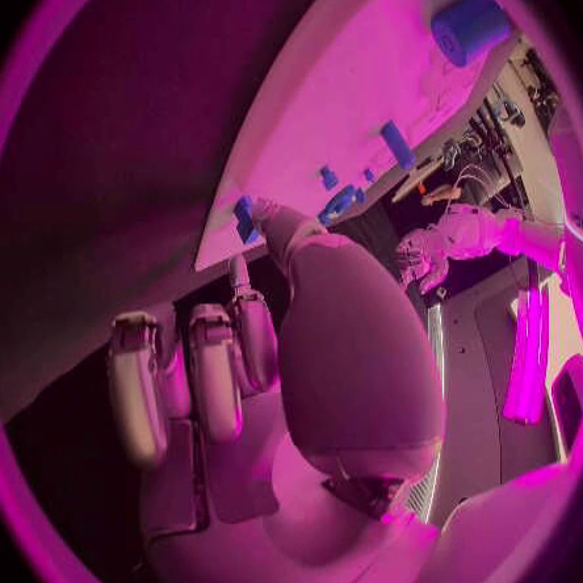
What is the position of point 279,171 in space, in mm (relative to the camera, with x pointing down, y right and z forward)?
(-73, -9, 123)

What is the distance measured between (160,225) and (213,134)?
2.38 inches

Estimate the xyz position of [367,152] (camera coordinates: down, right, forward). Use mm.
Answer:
(-132, 90, 175)

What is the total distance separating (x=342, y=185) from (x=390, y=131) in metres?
0.125

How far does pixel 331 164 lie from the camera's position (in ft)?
0.520

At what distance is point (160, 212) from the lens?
0.086m

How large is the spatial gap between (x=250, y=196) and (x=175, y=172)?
0.210ft

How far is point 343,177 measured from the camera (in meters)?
0.215

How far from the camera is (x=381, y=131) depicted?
0.427 feet

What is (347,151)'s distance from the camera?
0.149 meters

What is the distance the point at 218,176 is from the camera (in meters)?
0.097

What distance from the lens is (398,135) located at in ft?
0.389

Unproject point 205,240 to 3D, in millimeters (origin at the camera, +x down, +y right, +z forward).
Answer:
(-36, -77, 146)

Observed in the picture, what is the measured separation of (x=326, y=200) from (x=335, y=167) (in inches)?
3.68

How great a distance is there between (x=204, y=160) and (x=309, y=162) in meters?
0.088

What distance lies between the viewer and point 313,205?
247 millimetres

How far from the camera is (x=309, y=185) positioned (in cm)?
17.7
